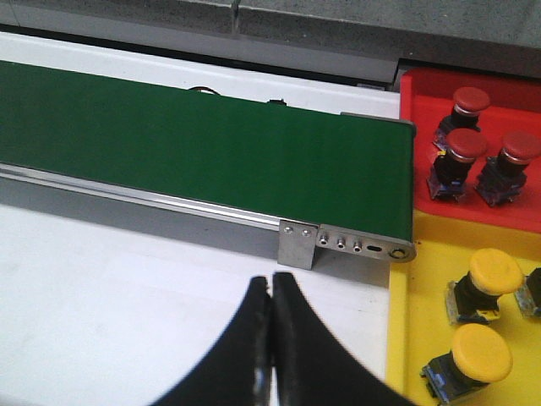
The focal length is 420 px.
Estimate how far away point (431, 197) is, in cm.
45.1
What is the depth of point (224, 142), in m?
0.411
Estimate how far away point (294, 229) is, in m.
0.356
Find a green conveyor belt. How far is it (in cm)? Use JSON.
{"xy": [281, 161], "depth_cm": 39.6}
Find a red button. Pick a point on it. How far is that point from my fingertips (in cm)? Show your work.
Where the fingertips would meet: at (278, 307), depth ~ 11.7 cm
Red button: at (470, 99), depth ~ 44.6 cm
Forward = object depth - fingertip depth = 44.6 - 11.7 = 32.9 cm
Right of the fingertips ~ 21.2 cm
Down from the fingertips ~ -13.2 cm
Distance = sqrt(forward**2 + right**2 + down**2) = sqrt(32.9**2 + 21.2**2 + (-13.2)**2) = 41.3 cm
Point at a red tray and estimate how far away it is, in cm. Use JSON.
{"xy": [427, 89], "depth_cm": 56.6}
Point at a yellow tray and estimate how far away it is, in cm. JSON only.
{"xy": [421, 331], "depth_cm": 35.9}
